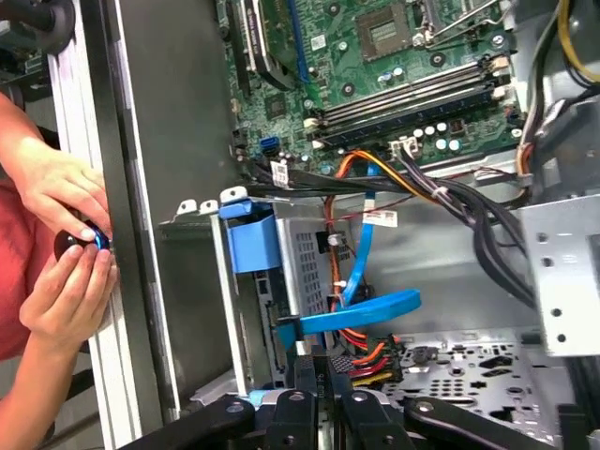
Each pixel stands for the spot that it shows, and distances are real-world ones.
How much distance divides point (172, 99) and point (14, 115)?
16.02 inches

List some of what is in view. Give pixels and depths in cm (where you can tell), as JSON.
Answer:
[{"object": "motherboard", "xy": [394, 56], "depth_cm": 31.1}, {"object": "blue cable", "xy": [361, 314]}]

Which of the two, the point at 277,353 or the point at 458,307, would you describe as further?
the point at 458,307

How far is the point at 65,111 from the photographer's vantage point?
1.692ft

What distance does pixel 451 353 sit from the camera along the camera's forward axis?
28.7 cm

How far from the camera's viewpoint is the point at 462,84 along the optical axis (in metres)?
0.283

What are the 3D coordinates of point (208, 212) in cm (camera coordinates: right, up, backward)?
(-5.2, 1.0, -21.7)

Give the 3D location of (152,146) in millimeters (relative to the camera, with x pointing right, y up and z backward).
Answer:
(-96, 54, -244)

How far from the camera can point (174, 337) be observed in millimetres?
246

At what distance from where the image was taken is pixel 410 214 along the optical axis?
325mm

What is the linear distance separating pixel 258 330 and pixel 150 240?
8.5 cm

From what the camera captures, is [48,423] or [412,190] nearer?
[412,190]

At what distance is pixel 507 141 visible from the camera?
0.279 m

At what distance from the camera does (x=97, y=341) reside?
1.618 feet

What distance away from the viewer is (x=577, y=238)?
142 mm

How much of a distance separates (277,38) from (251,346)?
23.8cm

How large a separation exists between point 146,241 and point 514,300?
27.7cm

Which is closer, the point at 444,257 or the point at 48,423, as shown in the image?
the point at 444,257
